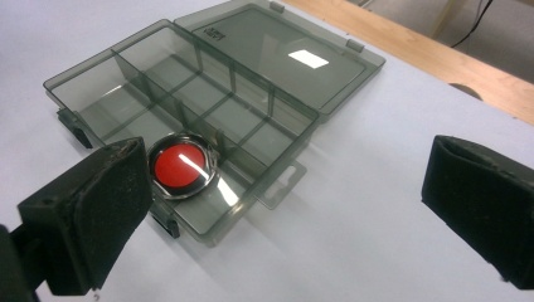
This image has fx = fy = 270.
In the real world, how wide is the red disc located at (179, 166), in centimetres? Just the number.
4.1
